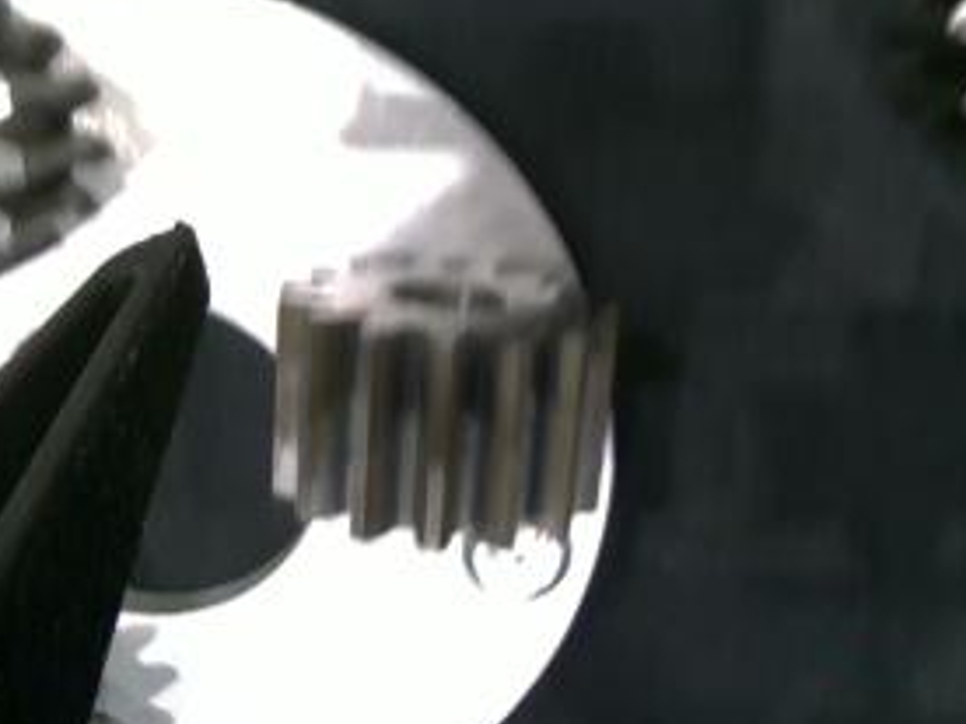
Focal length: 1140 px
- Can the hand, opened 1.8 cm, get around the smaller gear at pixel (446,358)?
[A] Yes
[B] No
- B
